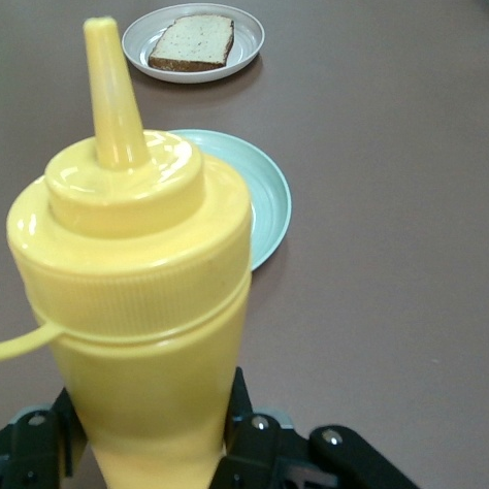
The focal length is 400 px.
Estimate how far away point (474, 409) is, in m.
0.273
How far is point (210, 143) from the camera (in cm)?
42.4
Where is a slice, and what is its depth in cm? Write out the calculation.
Pixel: (196, 44)
Edges: (157, 43), (232, 43)
Apparent span = 232 − 157 = 75 px
Actual span ≈ 10.6 cm
Distance from the camera = focal length × actual span ÷ apparent span = 400 × 10.6 ÷ 75 = 56.5 cm
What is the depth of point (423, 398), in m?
0.279
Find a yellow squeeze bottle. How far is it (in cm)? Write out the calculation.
Pixel: (129, 236)
Edges: (12, 253), (250, 253)
Apparent span = 250 − 12 = 238 px
Actual span ≈ 4.8 cm
Distance from the camera = focal length × actual span ÷ apparent span = 400 × 4.8 ÷ 238 = 8.1 cm
